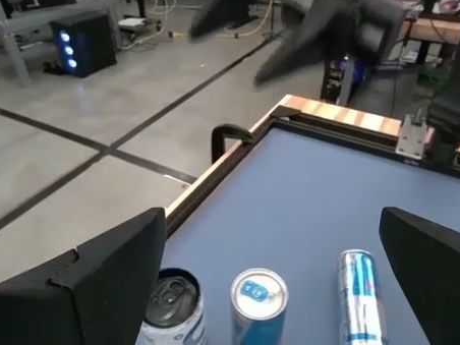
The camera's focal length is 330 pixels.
To be in line with the newest can at (360, 300), the fingertips should slide 13 cm to the right.
In the gripper's frame, the newest can at (360, 300) sits relative to its pointing line, up or down, at 22 cm down.
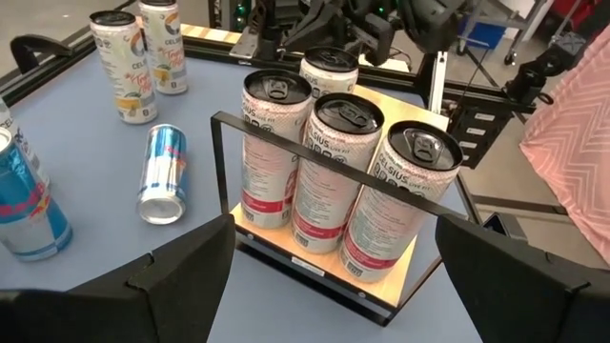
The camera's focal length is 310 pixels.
To be in line with the blue can at (162, 195), the fingertips should slide 17 cm to the left.
In the gripper's frame, the newest can at (117, 34) sits relative to its pointing line, up or down, at 9 cm up.
